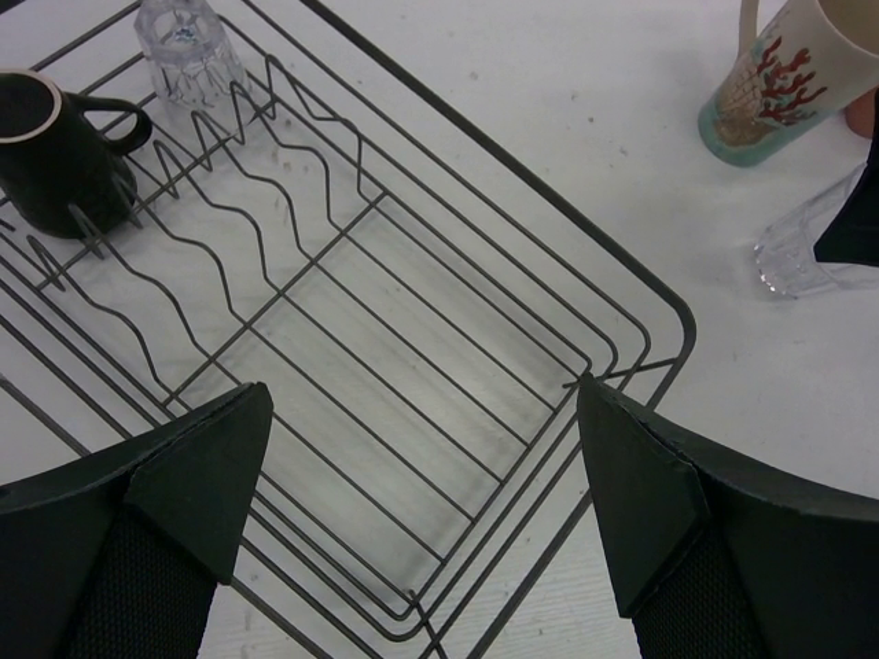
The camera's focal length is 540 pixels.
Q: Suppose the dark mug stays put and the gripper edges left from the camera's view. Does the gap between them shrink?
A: Yes.
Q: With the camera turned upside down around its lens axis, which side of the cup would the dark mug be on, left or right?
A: Right.
